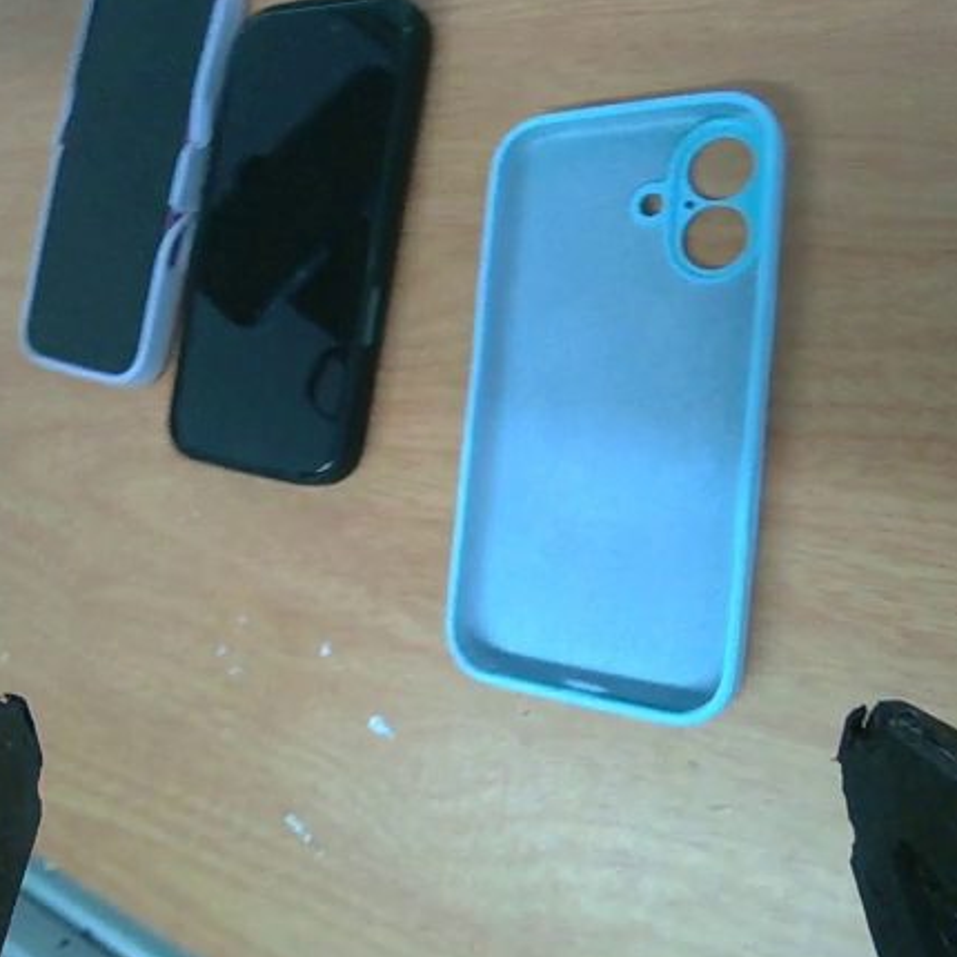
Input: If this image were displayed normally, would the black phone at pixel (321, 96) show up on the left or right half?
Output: Left
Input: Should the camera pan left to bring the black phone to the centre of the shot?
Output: Yes
